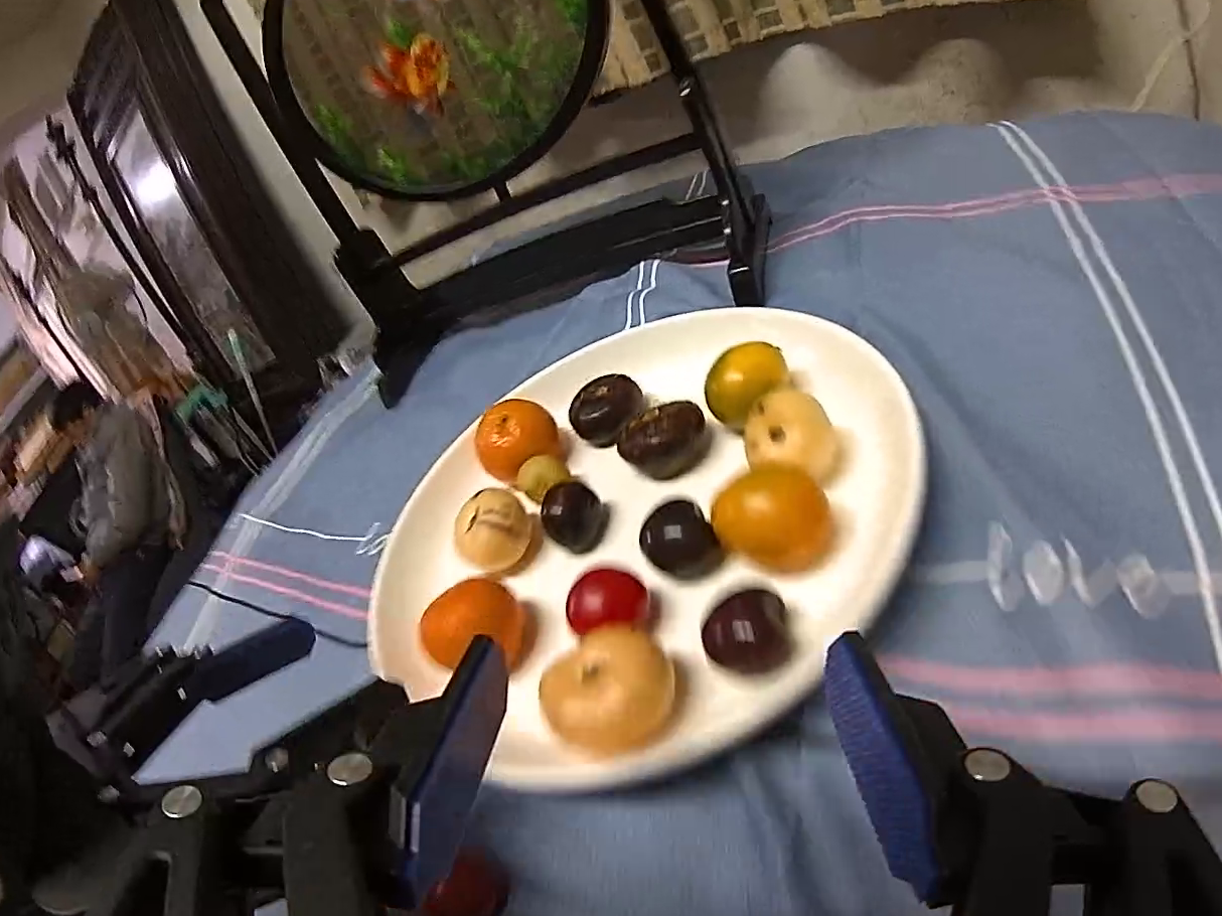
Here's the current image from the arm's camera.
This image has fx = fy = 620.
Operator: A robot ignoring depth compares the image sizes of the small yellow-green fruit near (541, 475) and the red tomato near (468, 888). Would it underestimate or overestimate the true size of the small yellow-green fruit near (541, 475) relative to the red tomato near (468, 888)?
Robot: underestimate
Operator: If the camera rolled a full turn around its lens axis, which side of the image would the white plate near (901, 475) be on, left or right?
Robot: right
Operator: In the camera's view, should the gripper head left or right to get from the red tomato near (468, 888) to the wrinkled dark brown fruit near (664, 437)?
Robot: right
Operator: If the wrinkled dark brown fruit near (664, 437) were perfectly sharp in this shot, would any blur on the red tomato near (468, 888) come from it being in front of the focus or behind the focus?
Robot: in front of the focus
